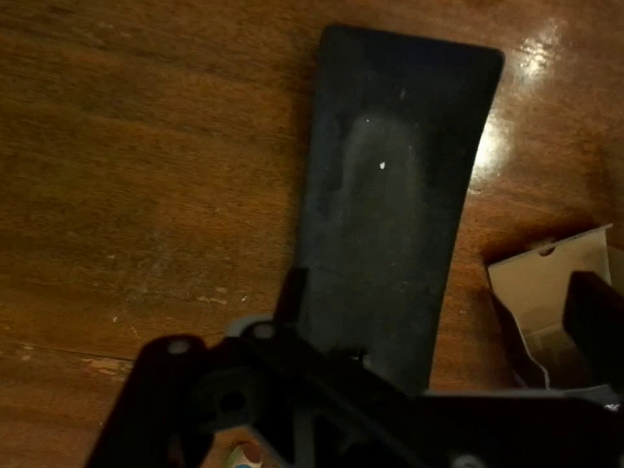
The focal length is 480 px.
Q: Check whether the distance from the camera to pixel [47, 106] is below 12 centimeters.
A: No.
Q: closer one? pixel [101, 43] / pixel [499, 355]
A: Pixel [101, 43].
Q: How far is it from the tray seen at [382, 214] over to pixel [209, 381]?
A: 20.7 centimeters.
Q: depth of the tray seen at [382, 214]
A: 29.9 centimeters.
